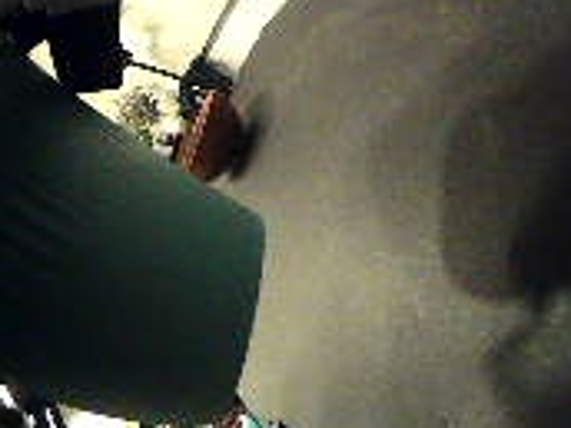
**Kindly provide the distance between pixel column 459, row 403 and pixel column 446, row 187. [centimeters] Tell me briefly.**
roughly 12.8 cm

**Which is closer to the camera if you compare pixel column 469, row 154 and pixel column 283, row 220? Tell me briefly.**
The nearer one is pixel column 469, row 154.

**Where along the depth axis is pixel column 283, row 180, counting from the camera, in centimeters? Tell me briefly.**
The camera is 31.4 cm from pixel column 283, row 180.

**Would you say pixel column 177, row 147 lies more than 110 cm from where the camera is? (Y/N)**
Y

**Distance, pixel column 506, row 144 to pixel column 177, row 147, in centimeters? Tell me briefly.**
Around 160.0 cm.

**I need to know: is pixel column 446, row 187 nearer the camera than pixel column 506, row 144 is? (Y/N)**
N

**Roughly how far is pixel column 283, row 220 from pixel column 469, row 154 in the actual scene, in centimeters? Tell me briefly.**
It's about 21.1 cm.

